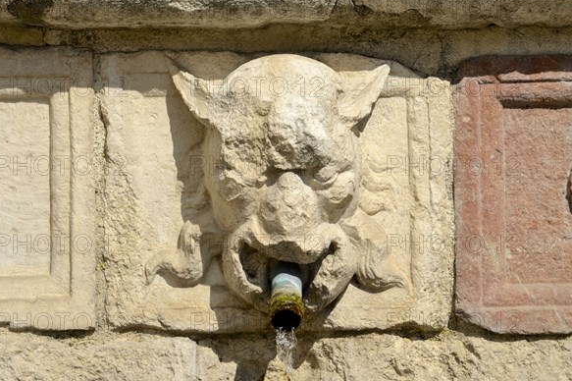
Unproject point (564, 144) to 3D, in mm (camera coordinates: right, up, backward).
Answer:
(728, 119, -4903)

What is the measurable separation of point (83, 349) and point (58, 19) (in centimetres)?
84

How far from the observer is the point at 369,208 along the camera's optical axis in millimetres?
4778

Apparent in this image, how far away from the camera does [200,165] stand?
4.79 meters

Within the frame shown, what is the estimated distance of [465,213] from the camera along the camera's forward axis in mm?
4844

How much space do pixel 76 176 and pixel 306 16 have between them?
2.39 ft

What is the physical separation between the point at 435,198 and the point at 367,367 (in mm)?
468

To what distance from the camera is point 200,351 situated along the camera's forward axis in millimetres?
4785

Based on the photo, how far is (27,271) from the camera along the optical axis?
4817 millimetres

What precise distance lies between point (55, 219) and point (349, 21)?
0.90 meters

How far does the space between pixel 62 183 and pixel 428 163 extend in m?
0.94

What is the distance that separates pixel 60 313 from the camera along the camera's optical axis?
4750 mm

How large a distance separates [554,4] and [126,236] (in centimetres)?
123

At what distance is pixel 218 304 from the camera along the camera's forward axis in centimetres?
479

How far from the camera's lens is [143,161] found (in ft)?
15.7

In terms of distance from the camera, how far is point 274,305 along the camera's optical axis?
444 cm

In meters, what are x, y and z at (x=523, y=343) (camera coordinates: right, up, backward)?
(0.61, -0.39, -4.85)

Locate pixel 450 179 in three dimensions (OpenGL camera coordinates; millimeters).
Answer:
(427, 29, -4862)
